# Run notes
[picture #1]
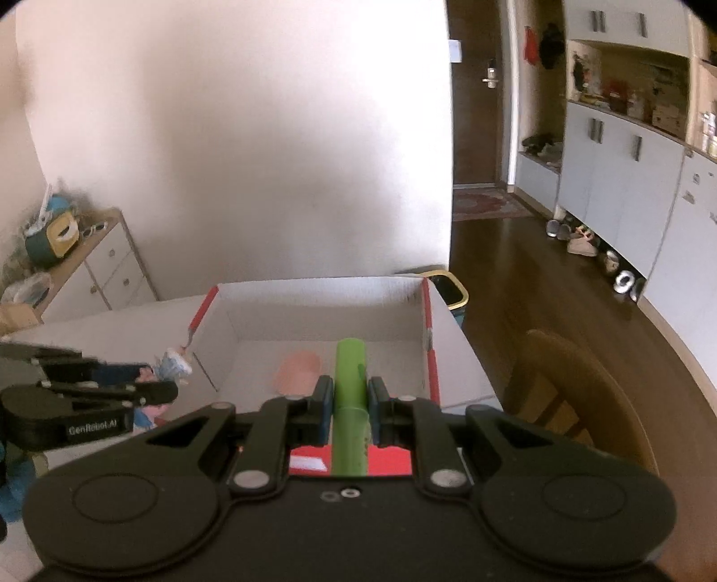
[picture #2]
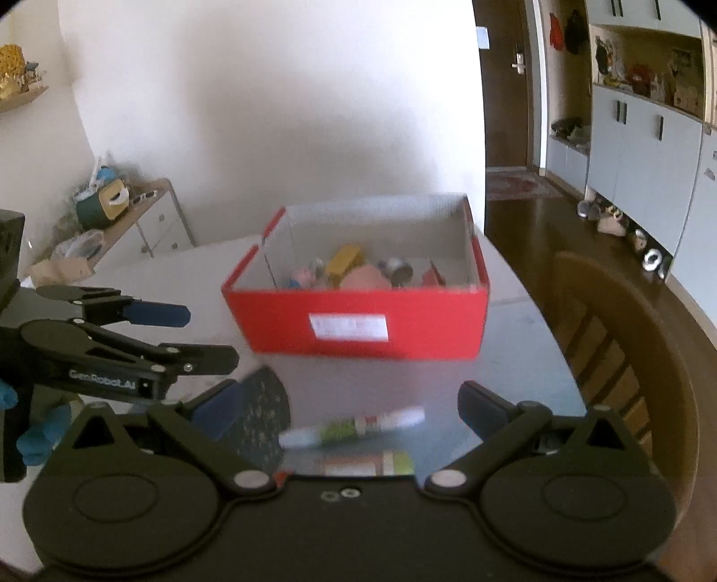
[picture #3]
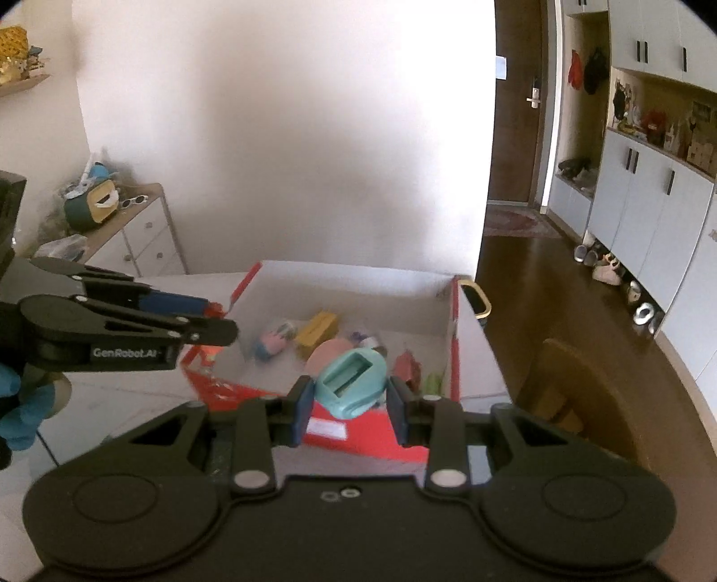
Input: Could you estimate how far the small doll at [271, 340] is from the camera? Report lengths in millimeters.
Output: roughly 448 mm
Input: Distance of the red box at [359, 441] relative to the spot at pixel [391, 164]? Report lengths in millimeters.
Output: roughly 1018 mm
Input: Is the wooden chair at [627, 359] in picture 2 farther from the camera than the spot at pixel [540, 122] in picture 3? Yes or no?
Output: no
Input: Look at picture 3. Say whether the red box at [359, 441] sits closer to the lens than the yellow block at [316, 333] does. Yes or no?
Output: yes
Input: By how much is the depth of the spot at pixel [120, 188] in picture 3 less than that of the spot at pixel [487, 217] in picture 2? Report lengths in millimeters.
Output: 1050 mm
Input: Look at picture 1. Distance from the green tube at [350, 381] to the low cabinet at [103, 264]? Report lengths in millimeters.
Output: roughly 1178 mm
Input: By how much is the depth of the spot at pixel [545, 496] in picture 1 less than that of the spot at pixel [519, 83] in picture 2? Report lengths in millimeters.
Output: 2040 mm
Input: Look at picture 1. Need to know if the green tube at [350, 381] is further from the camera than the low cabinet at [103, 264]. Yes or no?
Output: no
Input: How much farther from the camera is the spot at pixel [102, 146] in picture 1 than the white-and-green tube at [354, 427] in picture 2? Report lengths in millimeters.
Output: 565 mm
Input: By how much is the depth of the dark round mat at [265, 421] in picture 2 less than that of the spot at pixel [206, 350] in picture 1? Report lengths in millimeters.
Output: 60 mm
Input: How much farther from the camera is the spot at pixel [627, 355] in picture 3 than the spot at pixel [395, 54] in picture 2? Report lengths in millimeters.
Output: 379 mm
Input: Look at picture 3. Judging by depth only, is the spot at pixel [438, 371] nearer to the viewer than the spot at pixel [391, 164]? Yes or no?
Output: yes
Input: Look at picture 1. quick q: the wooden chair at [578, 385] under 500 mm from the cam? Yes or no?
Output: yes
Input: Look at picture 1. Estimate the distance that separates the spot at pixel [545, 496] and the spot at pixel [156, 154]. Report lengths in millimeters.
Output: roughly 1283 mm
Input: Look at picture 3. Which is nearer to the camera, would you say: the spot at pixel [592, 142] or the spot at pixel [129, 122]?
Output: the spot at pixel [129, 122]
